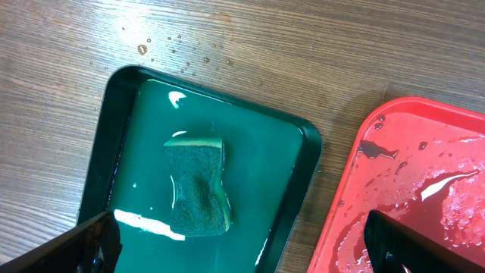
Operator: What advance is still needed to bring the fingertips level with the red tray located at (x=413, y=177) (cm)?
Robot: About 13.0 cm, forward only.
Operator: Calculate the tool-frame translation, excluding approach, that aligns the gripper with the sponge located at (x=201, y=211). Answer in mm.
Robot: The gripper should go 39 mm to the left and 89 mm down.
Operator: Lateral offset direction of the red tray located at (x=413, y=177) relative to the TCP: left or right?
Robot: Right for the red tray located at (x=413, y=177).
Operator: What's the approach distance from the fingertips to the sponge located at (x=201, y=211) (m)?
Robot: Around 0.102 m forward.
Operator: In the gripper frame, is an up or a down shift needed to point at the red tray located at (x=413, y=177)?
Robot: Move down.
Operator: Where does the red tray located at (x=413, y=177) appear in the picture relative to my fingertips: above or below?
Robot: The red tray located at (x=413, y=177) appears above the fingertips in the picture.
